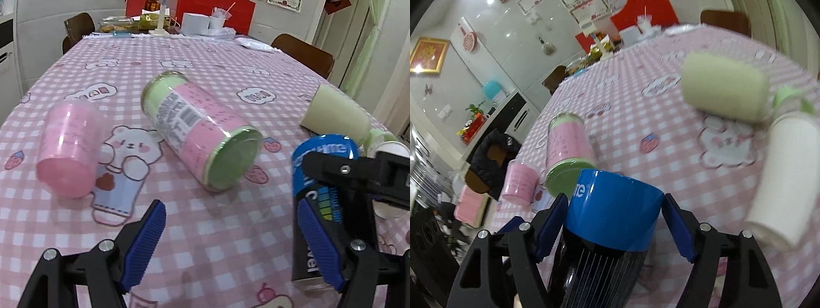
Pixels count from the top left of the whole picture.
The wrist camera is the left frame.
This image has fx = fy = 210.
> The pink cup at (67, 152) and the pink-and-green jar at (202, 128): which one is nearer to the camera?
the pink cup
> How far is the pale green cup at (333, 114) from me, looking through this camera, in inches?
about 11.3 inches
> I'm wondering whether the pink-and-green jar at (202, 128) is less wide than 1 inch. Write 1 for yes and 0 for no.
0
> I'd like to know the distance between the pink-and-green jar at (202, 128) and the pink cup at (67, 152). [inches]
about 4.2 inches
